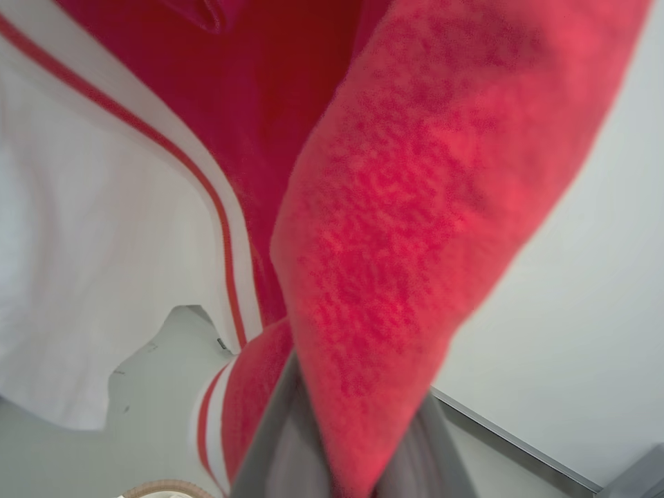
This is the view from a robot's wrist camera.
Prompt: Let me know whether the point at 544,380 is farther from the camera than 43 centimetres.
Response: yes

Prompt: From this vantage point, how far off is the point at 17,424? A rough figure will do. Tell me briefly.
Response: About 53 centimetres.

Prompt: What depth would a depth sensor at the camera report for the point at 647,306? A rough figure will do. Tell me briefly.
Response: 45 centimetres, roughly.

